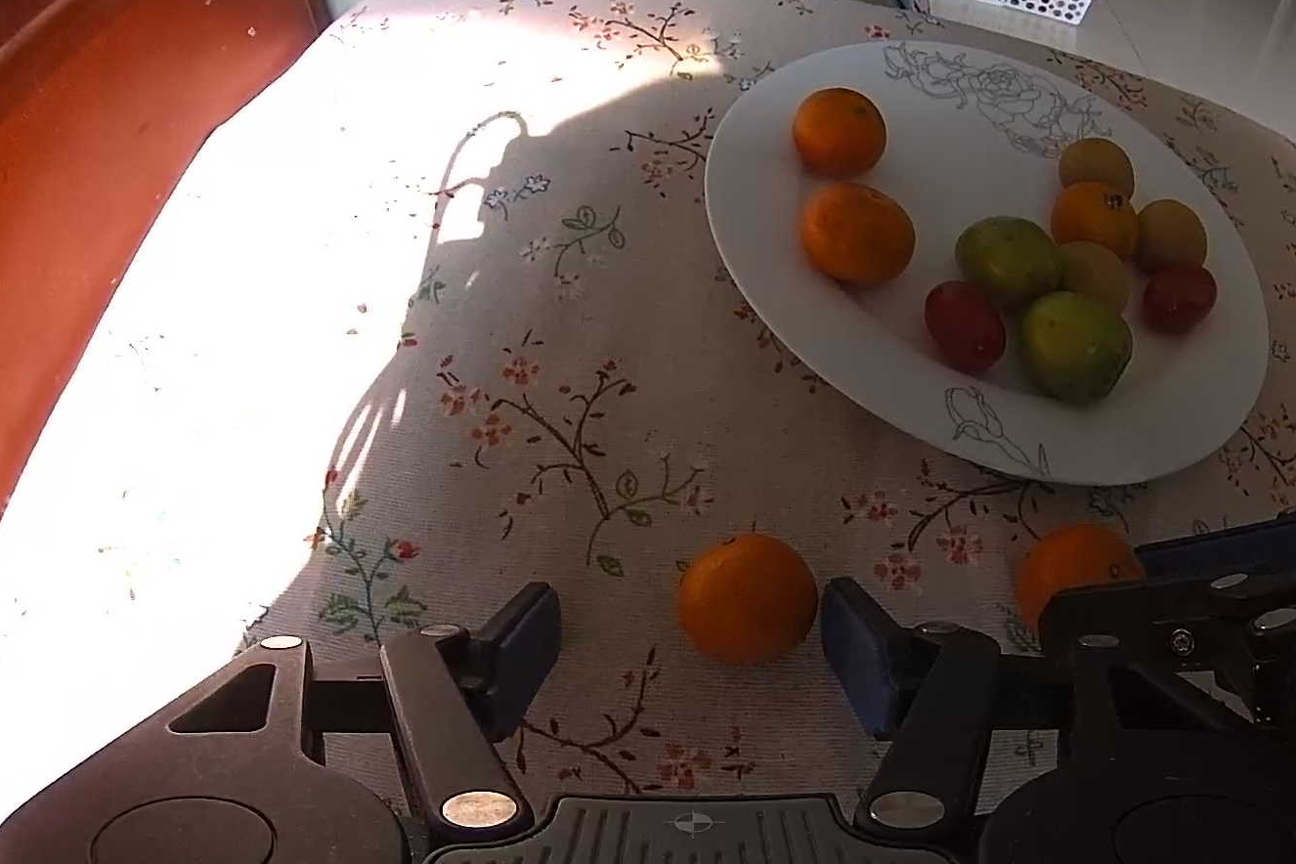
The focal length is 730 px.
(1) Given the loose orange near (747,599), is the white plate near (1201,371) left or right of it in the image?
Solution: Right
(2) Which way, up or down in the image, would the loose orange near (747,599) have to slide to end up at the white plate near (1201,371)?
Solution: Up
(3) Is the loose orange near (747,599) less than 1.5 cm in width?
Solution: No
